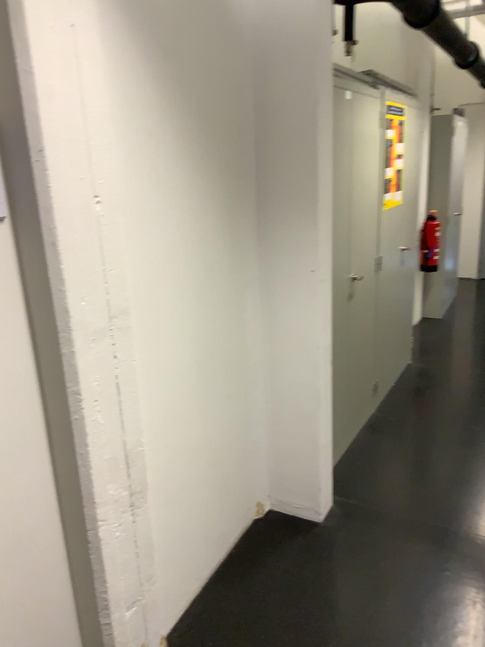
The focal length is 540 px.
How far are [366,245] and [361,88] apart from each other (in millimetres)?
816

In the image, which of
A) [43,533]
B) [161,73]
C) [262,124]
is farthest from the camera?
[262,124]

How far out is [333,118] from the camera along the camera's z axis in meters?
2.44

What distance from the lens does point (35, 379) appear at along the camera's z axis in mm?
1406

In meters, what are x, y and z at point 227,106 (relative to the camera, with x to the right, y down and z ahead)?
(-0.05, -0.77, 1.96)

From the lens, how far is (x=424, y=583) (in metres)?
2.03

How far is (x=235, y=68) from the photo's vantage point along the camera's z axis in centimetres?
197

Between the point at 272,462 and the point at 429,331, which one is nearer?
the point at 272,462

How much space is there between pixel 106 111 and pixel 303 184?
0.87 meters

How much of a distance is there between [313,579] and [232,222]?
142 cm

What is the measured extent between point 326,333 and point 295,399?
0.32 meters

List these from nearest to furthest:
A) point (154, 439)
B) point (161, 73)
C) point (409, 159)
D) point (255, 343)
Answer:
point (161, 73) → point (154, 439) → point (255, 343) → point (409, 159)

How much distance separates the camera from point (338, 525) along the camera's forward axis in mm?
2371

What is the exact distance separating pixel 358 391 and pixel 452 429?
0.60 metres

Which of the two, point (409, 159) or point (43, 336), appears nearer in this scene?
point (43, 336)

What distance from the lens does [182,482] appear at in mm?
1932

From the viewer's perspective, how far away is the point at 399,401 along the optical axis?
3.55 metres

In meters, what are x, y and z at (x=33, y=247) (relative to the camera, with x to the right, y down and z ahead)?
(-0.51, -0.17, 1.31)

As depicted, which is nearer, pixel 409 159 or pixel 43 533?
pixel 43 533

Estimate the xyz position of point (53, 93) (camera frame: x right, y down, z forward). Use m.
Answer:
(-0.43, -0.51, 1.23)

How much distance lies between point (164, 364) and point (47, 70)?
3.01ft

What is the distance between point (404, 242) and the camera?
388 centimetres

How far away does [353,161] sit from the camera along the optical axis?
2721mm
